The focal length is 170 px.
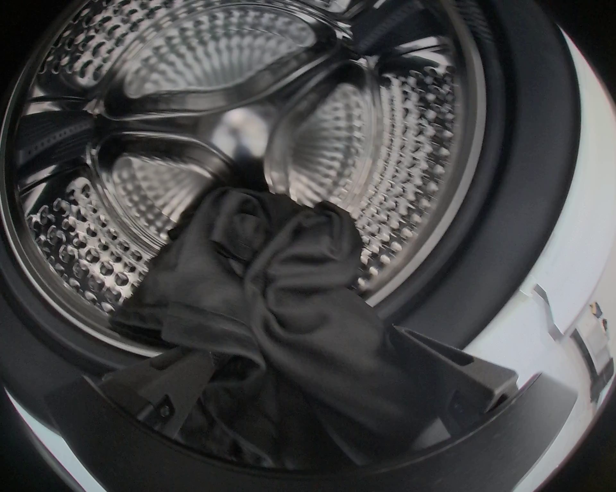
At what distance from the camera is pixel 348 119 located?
250 millimetres

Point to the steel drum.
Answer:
[212,57]

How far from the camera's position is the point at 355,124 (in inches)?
10.23

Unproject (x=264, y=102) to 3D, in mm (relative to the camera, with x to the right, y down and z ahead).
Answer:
(-55, -183, 168)

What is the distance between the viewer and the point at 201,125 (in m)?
0.16

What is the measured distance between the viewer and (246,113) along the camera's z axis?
170mm

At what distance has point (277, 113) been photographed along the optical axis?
7.14 inches

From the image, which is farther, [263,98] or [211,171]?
[211,171]

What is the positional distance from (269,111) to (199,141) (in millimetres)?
99

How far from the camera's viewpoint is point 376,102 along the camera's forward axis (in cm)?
23.2

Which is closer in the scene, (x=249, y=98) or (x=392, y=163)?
(x=249, y=98)

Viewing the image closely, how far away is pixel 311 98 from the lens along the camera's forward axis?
190 millimetres

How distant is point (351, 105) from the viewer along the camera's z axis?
9.33 inches

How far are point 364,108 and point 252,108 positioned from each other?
0.681 feet

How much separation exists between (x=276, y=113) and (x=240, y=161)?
0.262 ft

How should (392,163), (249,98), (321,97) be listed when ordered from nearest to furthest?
(249,98) → (321,97) → (392,163)

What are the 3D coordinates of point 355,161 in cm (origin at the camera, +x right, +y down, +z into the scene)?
(9.4, -16.5, 29.7)

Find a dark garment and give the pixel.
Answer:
(289, 288)

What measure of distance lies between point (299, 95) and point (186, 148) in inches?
6.61
